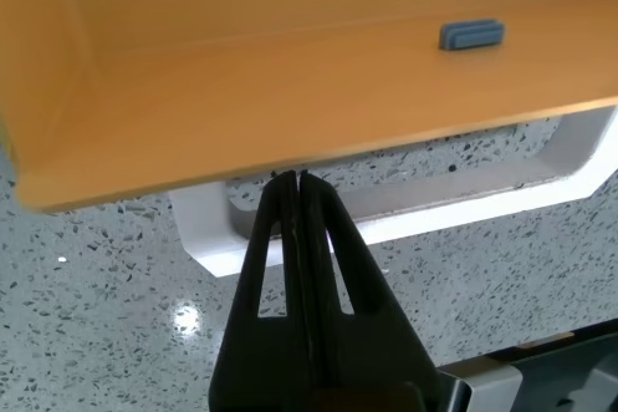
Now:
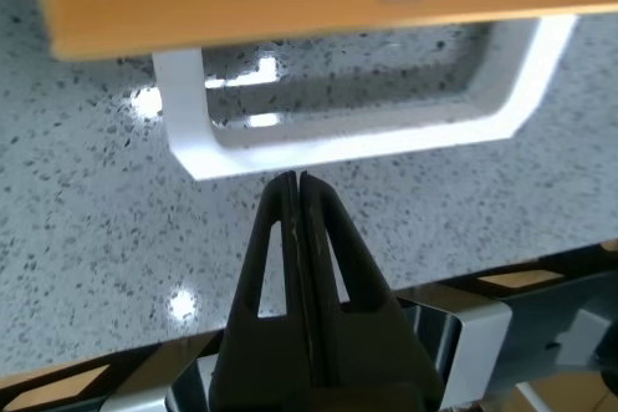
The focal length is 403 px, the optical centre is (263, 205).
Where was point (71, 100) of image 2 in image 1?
[70, 247]
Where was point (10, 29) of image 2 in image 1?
[7, 192]
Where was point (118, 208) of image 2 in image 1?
[121, 332]
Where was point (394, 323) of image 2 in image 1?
on the gripper
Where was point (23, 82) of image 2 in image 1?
[21, 236]
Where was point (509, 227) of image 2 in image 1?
[520, 314]
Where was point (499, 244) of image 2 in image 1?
[510, 329]
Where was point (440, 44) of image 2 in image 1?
[451, 167]
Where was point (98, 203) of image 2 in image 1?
[100, 330]
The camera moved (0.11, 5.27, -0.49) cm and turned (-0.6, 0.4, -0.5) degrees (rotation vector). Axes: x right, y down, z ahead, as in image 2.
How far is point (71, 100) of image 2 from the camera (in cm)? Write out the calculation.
Match in image 1: (70, 247)
Lens distortion: small
Corrected for the turn = (70, 247) rotated by (0.6, -0.4, 0.5) degrees = (66, 241)
Shift in y = 241 - 100 = 141 px
Pixels from centre = 241 - 205 = 36 px
Depth = (focal length * move down - pixels from centre * move ahead) / shift = (403 * 5.27 - 36 * (-0.49)) / 141 = (2123.81 - (-17.64)) / 141 = 2141.45 / 141 = 15.2 cm
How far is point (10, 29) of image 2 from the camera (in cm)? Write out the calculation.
Match in image 1: (7, 192)
Lens distortion: small
Corrected for the turn = (7, 192) rotated by (0.6, -0.4, 0.5) degrees = (3, 185)
Shift in y = 185 - 29 = 156 px
Pixels from centre = 185 - 205 = -20 px
Depth = (focal length * move down - pixels from centre * move ahead) / shift = (403 * 5.27 - (-20) * (-0.49)) / 156 = (2123.81 - 9.8) / 156 = 2114.01 / 156 = 13.6 cm
